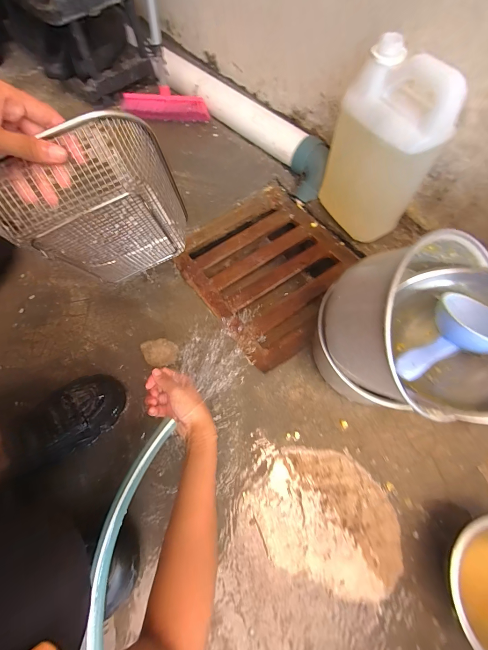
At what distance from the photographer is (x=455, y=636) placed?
389 mm

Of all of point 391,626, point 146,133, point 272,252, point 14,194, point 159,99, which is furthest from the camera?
point 159,99

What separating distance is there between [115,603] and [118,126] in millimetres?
584

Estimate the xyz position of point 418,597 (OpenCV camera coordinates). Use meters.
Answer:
(0.249, 0.390, 0.407)

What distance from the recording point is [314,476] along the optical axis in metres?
0.478

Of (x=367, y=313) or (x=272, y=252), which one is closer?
(x=367, y=313)

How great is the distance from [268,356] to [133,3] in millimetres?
1223

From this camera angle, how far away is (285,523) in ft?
1.481

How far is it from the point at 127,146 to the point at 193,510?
0.406 m

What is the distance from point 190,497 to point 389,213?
66.3 centimetres

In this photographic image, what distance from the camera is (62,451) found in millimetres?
476

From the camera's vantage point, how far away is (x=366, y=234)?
69.4cm

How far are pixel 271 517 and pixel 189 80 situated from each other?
1.133 metres

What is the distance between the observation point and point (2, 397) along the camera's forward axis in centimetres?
53.1

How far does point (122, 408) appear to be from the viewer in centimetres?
51.7

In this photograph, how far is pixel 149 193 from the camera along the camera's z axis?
0.324 metres

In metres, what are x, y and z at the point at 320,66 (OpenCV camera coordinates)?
(0.174, -0.588, 0.642)

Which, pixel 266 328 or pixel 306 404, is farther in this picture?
pixel 266 328

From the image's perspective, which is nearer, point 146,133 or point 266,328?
point 146,133

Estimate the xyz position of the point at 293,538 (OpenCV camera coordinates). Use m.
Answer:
(0.077, 0.332, 0.442)

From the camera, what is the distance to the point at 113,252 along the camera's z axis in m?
0.399

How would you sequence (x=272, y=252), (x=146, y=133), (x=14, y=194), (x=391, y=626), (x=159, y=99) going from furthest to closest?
(x=159, y=99)
(x=272, y=252)
(x=391, y=626)
(x=146, y=133)
(x=14, y=194)
